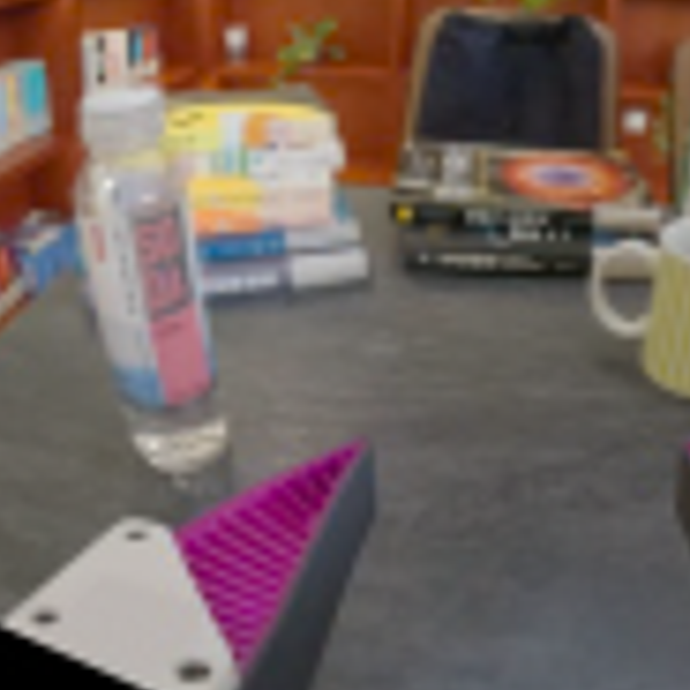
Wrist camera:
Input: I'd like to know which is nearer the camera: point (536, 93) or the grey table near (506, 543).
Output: The grey table near (506, 543)
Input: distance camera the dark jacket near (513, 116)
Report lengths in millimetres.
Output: About 1086 millimetres
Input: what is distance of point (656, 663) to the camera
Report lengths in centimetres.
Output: About 24 centimetres
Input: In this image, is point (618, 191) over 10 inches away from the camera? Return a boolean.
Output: True
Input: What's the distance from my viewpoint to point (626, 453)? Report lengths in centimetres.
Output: About 35 centimetres
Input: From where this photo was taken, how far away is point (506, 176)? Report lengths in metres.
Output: About 0.60 metres
